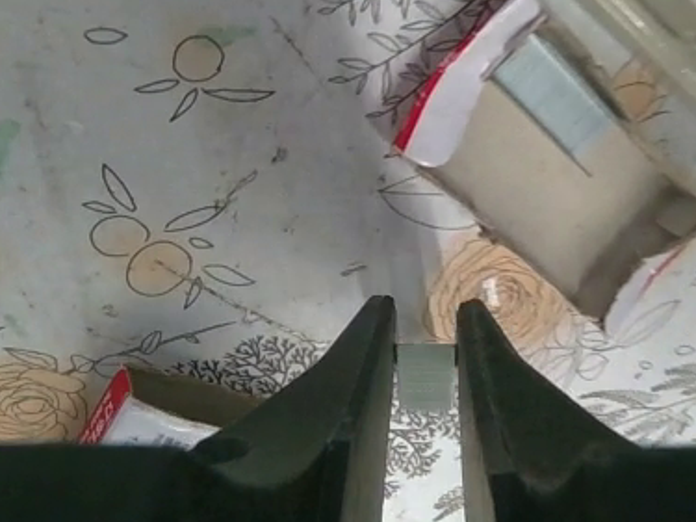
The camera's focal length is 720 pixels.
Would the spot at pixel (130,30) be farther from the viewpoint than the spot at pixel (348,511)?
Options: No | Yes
Yes
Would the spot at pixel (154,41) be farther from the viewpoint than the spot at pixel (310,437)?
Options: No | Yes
Yes
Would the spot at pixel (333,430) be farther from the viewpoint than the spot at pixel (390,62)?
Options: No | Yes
No
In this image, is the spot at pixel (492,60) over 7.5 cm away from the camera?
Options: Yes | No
Yes
